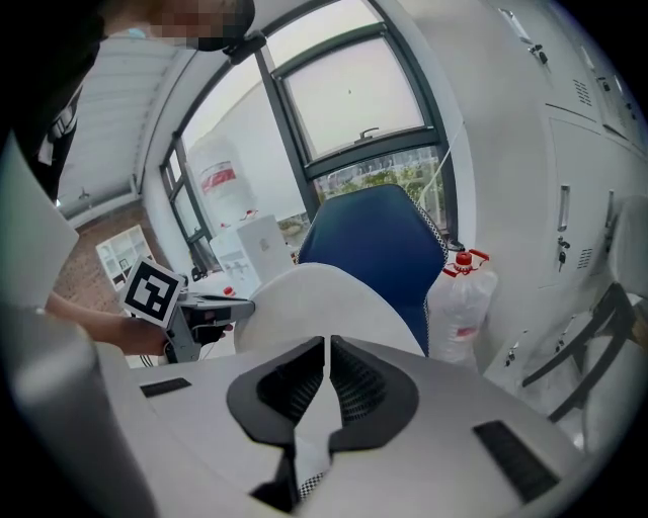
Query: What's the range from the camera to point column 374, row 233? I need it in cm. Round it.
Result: about 44 cm
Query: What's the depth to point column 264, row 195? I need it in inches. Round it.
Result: about 52 in
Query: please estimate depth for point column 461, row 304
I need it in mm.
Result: about 481 mm
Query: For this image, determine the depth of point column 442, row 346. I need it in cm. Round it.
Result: about 51 cm
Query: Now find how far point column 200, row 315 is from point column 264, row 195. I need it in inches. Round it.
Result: about 54 in
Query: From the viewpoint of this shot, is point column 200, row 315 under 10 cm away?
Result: no
